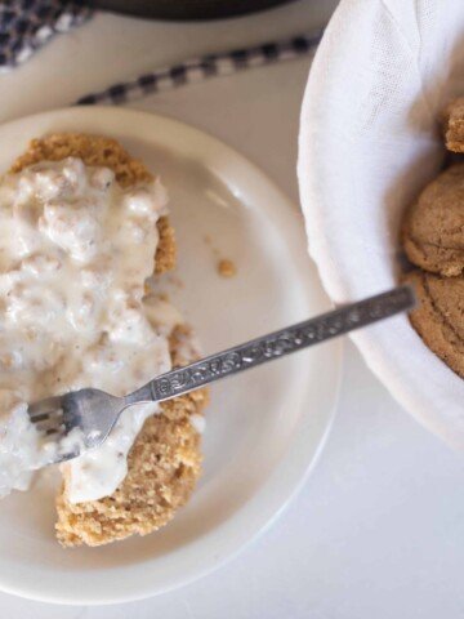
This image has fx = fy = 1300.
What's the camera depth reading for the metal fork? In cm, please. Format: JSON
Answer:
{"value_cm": 49.0}
